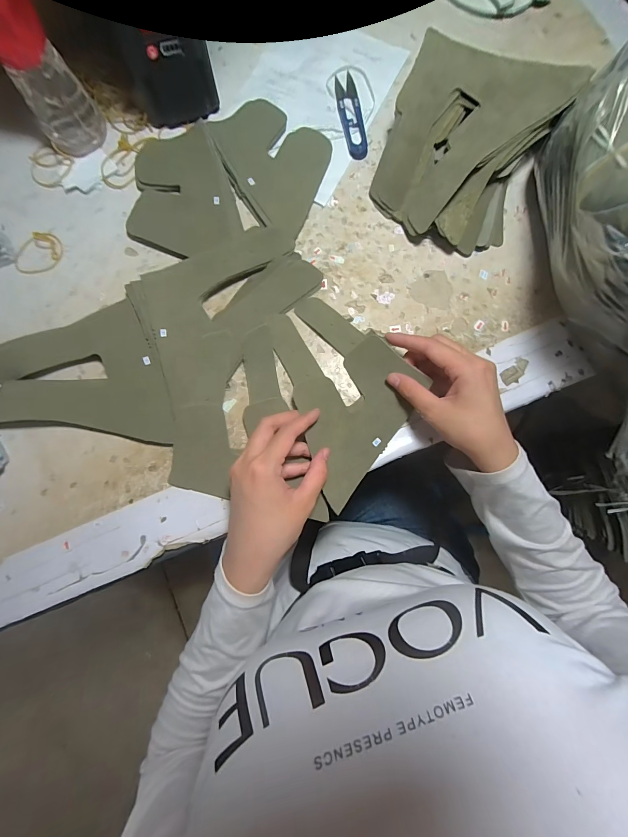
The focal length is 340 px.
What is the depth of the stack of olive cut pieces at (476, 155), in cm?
32.9
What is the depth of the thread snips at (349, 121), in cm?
36.5
